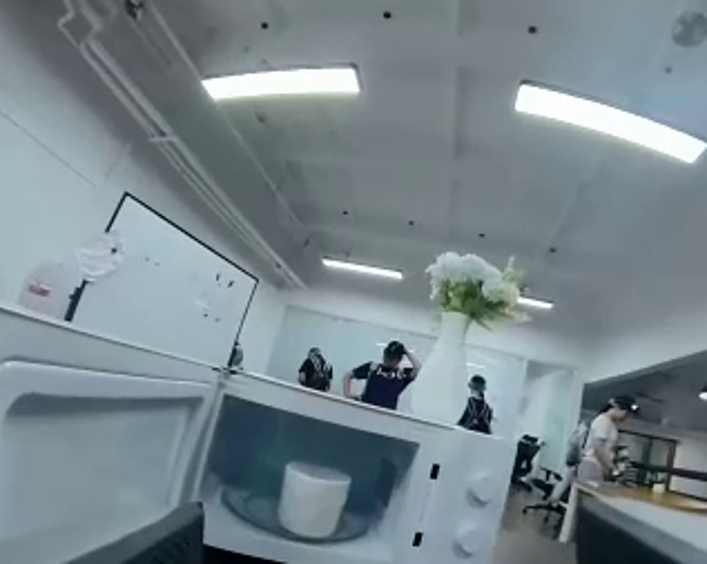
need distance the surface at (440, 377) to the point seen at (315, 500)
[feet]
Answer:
1 ft
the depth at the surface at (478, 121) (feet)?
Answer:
10 ft
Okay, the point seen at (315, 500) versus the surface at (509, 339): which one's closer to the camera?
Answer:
The point seen at (315, 500)
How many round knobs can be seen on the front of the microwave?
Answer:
There are two round knobs.
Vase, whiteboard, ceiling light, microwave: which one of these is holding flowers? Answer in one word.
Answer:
Vase
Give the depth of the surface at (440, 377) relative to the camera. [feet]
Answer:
2 ft
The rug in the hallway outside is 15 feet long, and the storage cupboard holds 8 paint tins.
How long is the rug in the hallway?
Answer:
15 feet long
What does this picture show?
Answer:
A white microwave stands open with a white cylindrical object inside, in an office-like room with people, a whiteboard and a vase of white flowers.
